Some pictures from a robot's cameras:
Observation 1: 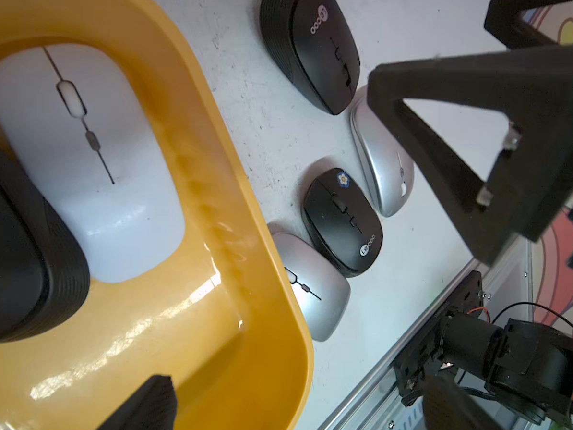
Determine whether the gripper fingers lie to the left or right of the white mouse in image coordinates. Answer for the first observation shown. right
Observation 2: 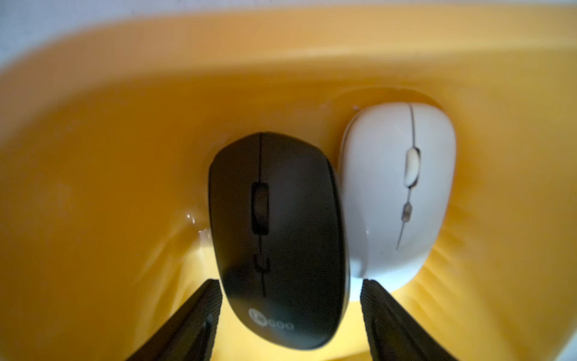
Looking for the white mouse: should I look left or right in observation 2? right
